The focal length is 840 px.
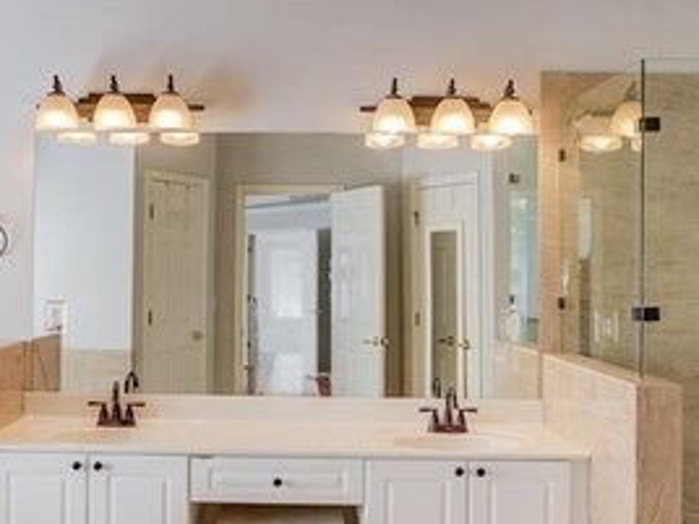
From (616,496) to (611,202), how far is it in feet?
3.95

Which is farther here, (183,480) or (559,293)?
(559,293)

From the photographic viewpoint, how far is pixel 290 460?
302 cm

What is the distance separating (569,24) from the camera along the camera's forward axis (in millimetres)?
3549

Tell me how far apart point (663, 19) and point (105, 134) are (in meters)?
2.39

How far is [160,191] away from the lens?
346 centimetres

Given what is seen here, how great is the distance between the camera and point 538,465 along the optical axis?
3006mm

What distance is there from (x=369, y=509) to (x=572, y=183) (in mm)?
1553

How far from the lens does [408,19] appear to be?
3.52 m

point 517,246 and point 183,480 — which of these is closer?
point 183,480

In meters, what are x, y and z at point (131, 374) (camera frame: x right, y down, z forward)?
(-0.90, 0.46, 3.45)

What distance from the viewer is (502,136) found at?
3.49m

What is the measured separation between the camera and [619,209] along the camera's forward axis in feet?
11.3

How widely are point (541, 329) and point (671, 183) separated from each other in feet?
2.56

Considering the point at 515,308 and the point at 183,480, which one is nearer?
the point at 183,480

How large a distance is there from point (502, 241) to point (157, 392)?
1.56 metres

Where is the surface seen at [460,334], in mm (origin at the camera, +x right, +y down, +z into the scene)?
(450, 296, 3520)

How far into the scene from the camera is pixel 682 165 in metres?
3.39

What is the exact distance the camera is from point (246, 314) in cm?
345

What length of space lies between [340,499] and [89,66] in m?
2.02

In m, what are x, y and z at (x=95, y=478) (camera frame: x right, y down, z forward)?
(-0.90, 0.76, 2.97)
